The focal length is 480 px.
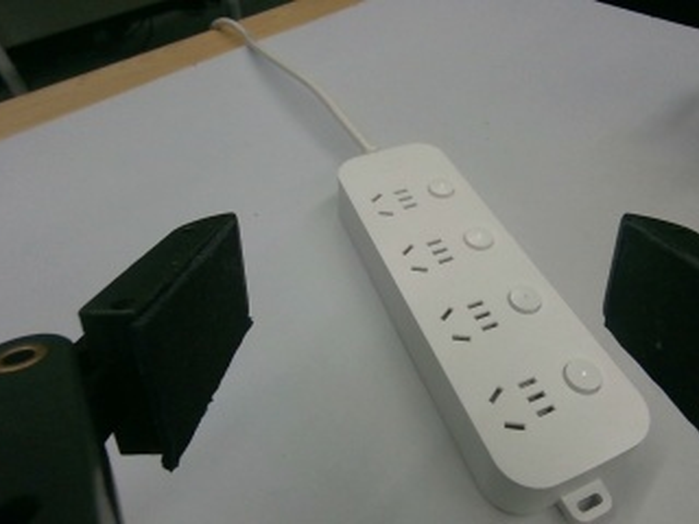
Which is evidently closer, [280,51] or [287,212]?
[287,212]

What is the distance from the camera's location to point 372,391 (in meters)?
0.22

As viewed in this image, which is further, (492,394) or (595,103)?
(595,103)

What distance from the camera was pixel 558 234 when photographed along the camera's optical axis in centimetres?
27.8

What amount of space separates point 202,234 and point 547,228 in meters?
0.24

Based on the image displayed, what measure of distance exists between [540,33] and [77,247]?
45.2 centimetres

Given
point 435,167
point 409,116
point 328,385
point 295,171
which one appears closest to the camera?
point 328,385

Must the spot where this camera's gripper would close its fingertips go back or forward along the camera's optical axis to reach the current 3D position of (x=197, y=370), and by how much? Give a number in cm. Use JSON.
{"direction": "back", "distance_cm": 2.4}

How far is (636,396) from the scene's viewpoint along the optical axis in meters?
0.18

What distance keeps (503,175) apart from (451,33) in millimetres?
231

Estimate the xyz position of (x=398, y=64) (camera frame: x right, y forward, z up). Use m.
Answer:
(0.046, 0.432, 0.181)

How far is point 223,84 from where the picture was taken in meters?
0.42

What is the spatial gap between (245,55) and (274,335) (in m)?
0.32

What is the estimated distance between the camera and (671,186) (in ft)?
0.98

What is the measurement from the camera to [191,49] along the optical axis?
48.0 centimetres

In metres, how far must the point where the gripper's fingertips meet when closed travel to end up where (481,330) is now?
0.10

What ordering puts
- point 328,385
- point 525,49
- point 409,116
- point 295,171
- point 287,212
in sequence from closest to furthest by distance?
point 328,385 → point 287,212 → point 295,171 → point 409,116 → point 525,49

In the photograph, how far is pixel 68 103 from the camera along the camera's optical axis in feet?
1.38

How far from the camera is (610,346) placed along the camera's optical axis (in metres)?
0.23

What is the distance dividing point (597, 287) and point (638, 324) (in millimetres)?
178

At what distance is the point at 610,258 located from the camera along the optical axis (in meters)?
0.26

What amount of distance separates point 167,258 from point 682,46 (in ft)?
1.76

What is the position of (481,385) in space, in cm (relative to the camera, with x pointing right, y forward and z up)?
(5.3, 18.6, -4.9)

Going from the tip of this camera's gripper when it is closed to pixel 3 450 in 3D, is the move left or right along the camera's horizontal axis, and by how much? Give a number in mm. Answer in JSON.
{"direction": "left", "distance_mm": 58}

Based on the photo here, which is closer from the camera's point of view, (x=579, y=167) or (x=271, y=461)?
(x=271, y=461)

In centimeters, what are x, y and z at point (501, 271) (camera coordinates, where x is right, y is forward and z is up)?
(7.4, 22.4, -0.5)

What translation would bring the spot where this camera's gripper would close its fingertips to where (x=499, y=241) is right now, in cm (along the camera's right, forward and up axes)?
(5.6, 12.7, 1.3)
